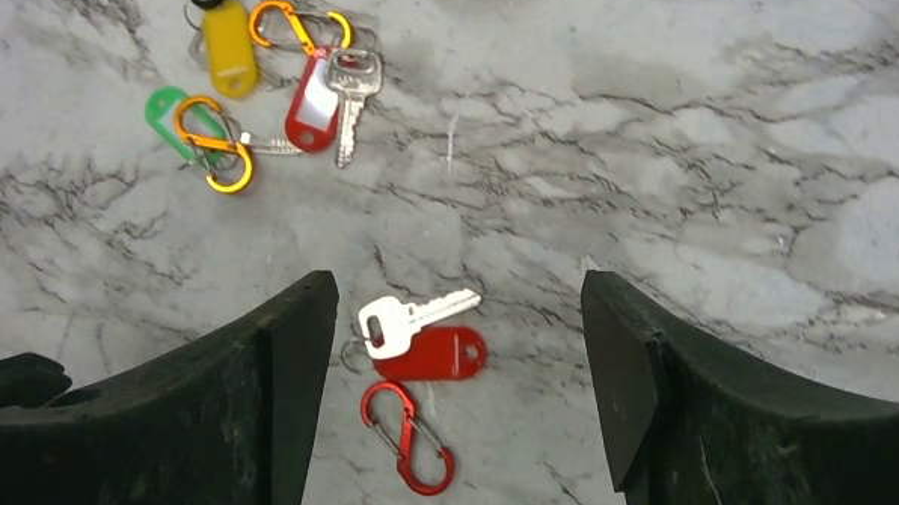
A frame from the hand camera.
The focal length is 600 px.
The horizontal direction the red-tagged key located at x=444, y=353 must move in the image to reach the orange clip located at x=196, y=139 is left.
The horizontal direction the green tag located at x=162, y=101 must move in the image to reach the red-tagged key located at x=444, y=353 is right.
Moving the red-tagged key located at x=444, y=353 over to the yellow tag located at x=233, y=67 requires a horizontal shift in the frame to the left.
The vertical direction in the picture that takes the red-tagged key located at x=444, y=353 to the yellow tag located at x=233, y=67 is up.
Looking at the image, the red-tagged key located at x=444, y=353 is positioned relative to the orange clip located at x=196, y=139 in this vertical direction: down.
